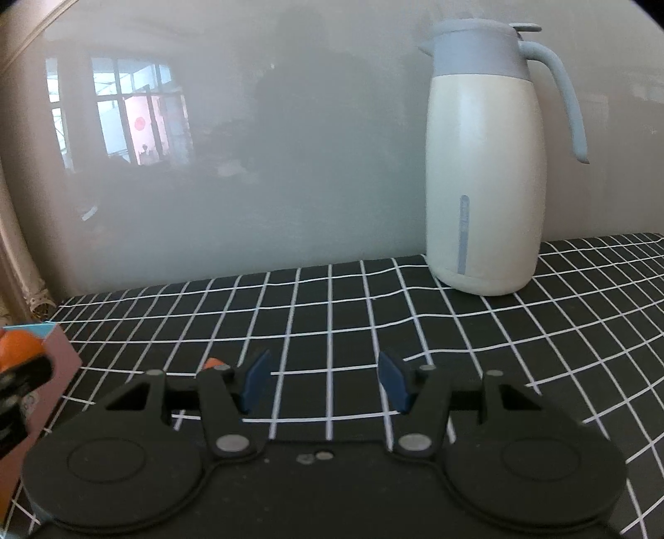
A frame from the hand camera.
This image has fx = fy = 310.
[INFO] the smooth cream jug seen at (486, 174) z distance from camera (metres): 0.222
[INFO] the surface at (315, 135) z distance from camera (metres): 0.322
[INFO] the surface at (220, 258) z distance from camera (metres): 0.401
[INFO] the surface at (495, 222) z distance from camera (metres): 0.236
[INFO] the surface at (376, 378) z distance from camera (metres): 0.216
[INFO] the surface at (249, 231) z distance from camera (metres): 0.382
